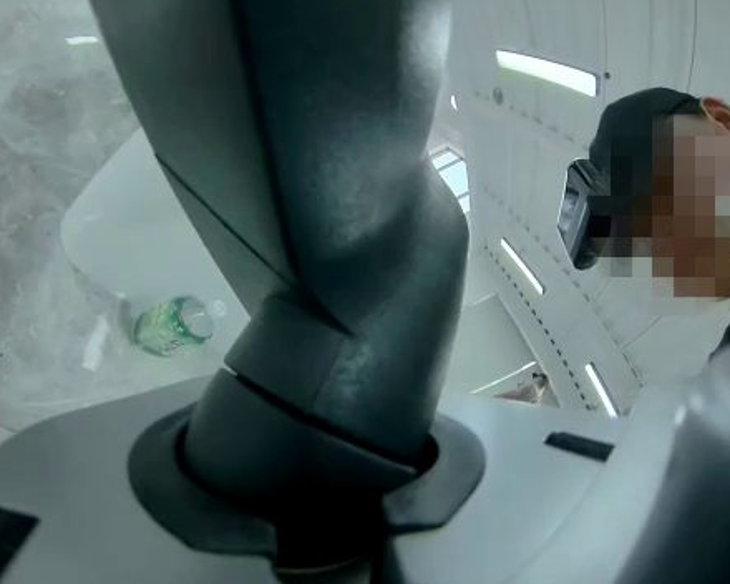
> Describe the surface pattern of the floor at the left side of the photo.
Mottled grey, with lighter streaks
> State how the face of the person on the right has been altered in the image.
It is pixelated
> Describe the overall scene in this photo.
A large dark grey robotic part rises through the middle of the view from a pale base. A clear and green bottle is on a white surface to the left, with a mottled grey floor beyond it. On the right, a person in a dark cap with a pixelated face appears against a white ceiling or wall with bright strip lights.
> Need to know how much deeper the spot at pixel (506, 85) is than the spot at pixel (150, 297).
by 214 centimeters
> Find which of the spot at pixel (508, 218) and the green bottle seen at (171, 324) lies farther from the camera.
My answer is the spot at pixel (508, 218).
